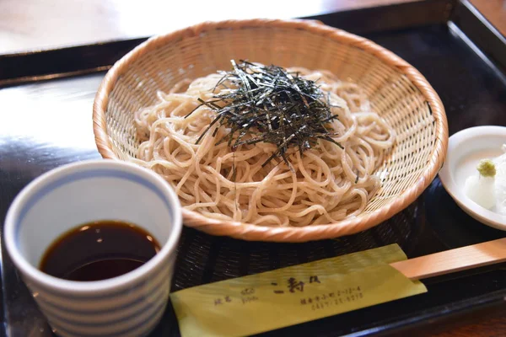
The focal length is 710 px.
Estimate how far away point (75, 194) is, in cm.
35.4
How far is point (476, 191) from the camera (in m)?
0.424
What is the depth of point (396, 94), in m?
0.484
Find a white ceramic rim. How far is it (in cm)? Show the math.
Pixel: (94, 284)
Endpoints: (6, 245), (181, 215)
Size in the image = √((181 - 6)² + (245 - 215)²) = 178 px
Real size ≈ 8.1 cm
Depth = focal length × real size / size in the image = 710 × 8.1 / 178 = 32.3 cm
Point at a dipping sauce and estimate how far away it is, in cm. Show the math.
Pixel: (99, 251)
Endpoints: (40, 262), (156, 241)
Size in the image = √((156 - 40)² + (262 - 241)²) = 118 px
Real size ≈ 6.0 cm
Depth = focal length × real size / size in the image = 710 × 6.0 / 118 = 36.1 cm
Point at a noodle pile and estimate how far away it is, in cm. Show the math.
Pixel: (243, 168)
Endpoints: (139, 148), (377, 166)
Size in the image = √((377 - 139)² + (166 - 148)²) = 239 px
Real size ≈ 14.5 cm
Depth = focal length × real size / size in the image = 710 × 14.5 / 239 = 43.1 cm
